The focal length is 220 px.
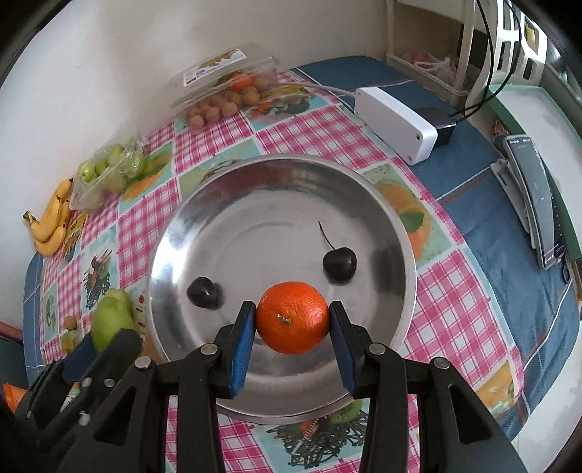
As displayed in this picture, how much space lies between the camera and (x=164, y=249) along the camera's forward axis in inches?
7.87

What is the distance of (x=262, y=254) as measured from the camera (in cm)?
20.7

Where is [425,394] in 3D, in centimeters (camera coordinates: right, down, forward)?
(5.2, 5.5, 6.0)

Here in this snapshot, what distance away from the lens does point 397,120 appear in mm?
193

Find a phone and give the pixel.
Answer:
(538, 197)

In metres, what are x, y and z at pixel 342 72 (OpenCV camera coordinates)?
(0.100, -0.339, 0.318)

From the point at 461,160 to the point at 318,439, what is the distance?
0.34 m

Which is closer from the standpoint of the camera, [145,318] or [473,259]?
[473,259]

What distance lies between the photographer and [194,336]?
0.18 m

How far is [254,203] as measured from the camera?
22.6 cm

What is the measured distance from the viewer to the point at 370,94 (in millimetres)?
206

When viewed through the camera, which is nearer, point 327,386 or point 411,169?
point 327,386

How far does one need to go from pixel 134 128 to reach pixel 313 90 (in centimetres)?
36.3

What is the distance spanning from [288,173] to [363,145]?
10.4 cm

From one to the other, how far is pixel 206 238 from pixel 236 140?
147mm

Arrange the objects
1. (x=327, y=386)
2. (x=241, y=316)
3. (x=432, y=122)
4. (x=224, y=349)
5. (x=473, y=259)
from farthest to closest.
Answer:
(x=432, y=122), (x=473, y=259), (x=327, y=386), (x=241, y=316), (x=224, y=349)

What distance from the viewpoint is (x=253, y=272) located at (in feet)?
0.67

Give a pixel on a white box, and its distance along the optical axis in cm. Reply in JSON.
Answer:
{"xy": [394, 123], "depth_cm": 19.9}

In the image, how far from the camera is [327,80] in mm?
308
